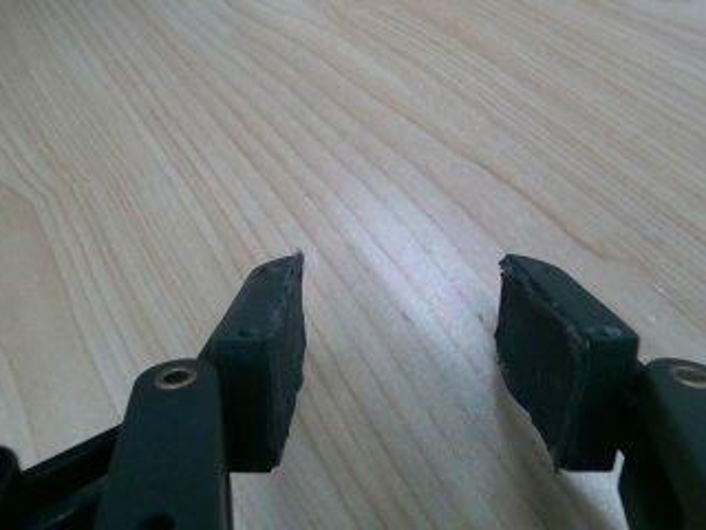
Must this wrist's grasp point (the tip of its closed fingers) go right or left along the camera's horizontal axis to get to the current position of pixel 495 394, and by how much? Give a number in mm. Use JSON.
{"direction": "right", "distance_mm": 20}

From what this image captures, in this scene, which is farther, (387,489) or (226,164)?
(226,164)

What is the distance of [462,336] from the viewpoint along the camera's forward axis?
0.371ft

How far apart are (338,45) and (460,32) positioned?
4.3cm

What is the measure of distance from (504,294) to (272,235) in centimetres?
7.1

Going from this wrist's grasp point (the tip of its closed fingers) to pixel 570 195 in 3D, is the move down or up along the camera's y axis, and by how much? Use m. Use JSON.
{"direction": "up", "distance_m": 0.025}

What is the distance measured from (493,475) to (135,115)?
0.16 meters

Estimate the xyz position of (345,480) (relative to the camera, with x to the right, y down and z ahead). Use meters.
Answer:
(-0.002, 0.046, 0.103)

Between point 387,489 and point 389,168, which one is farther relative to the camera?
point 389,168

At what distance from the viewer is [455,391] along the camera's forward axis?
0.352 ft

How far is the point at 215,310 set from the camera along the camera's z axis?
0.420 feet

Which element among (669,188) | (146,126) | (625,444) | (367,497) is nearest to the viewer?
(625,444)

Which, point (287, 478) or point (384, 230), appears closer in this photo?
point (287, 478)

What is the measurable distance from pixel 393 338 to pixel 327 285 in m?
0.02

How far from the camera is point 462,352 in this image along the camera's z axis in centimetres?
11.1

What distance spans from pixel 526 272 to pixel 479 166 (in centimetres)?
5.9

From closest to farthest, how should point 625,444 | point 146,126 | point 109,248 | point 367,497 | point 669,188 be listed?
point 625,444
point 367,497
point 669,188
point 109,248
point 146,126

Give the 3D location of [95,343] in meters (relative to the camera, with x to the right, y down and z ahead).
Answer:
(-0.069, 0.021, 0.130)

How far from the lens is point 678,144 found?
0.13m

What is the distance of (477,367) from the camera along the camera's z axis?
0.11m

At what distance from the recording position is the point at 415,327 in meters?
0.12

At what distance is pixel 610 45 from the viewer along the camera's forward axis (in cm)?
14.9

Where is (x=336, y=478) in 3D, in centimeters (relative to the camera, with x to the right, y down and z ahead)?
(-0.3, 4.6, 10.3)

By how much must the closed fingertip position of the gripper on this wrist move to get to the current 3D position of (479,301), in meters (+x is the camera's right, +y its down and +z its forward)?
(0.020, 0.002, 0.004)

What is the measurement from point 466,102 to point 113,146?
119 millimetres

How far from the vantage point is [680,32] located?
5.77 inches

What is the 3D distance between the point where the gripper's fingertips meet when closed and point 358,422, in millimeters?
31
